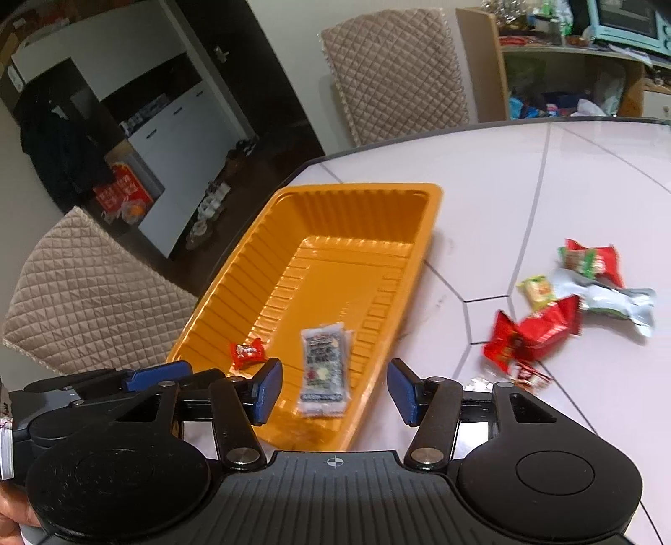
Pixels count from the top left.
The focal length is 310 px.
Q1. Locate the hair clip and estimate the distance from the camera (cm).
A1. not in this picture

Q2. how far away is the white table at (587,189) from the camera in this shot
Use cm. A rough figure will do. Number only.
A2. 30

